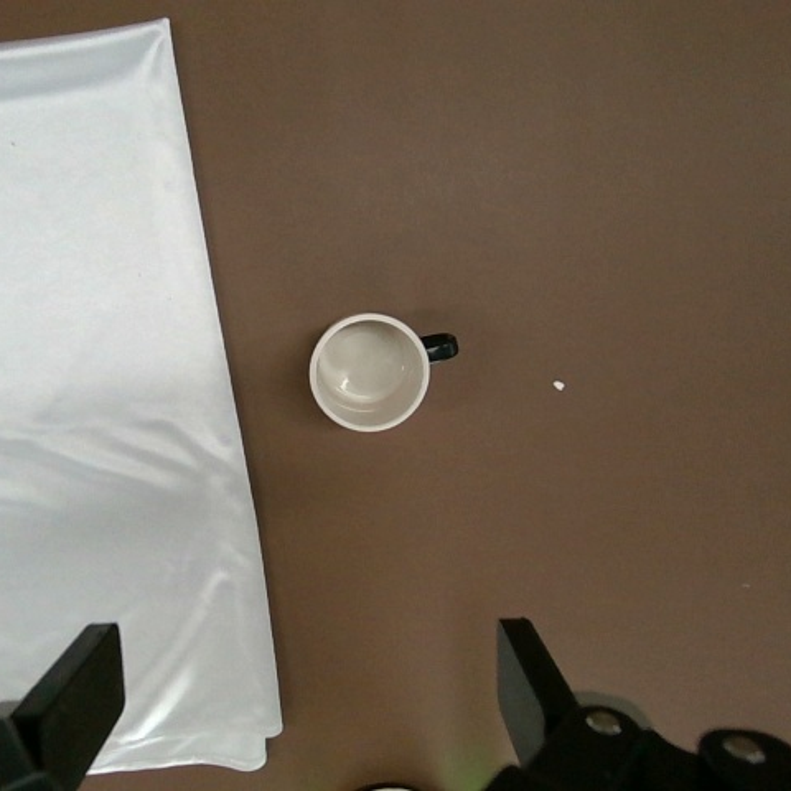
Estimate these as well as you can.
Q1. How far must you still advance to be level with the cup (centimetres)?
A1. 42.7

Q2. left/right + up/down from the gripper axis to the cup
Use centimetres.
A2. 3.0 to the right and 3.9 up

